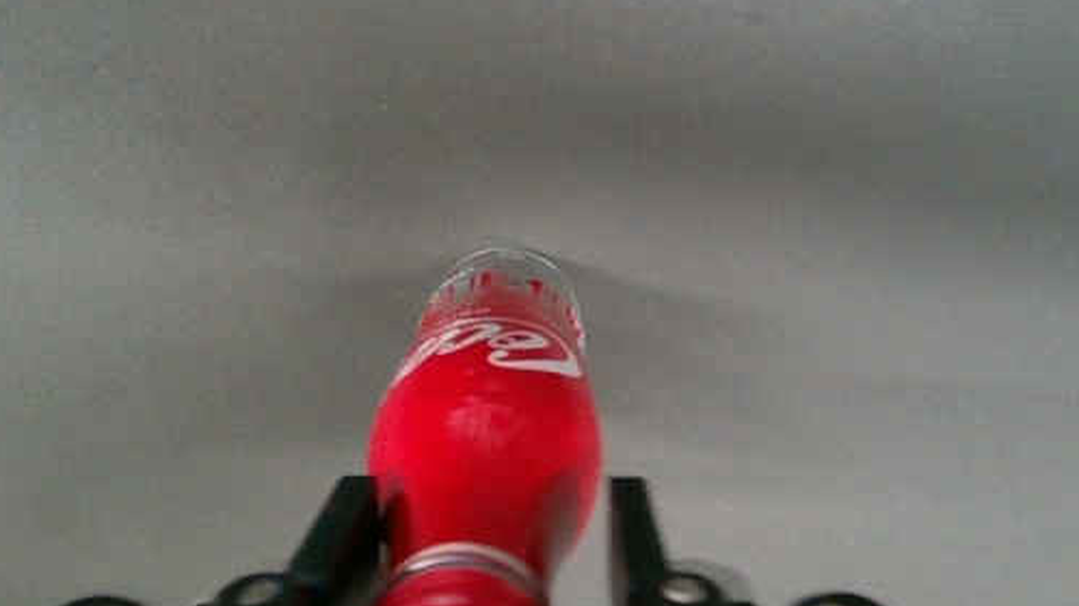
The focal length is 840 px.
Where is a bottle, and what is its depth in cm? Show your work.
Pixel: (485, 455)
Endpoints: (379, 498), (591, 507)
Size in pixels = sqrt((591 - 379)**2 + (507 - 498)**2) = 212 px
Actual size ~ 4.2 cm
Depth = focal length * actual size / size in pixels = 840 * 4.2 / 212 = 16.6 cm
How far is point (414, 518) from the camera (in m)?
0.143
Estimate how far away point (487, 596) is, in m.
0.122
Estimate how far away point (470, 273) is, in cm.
26.6
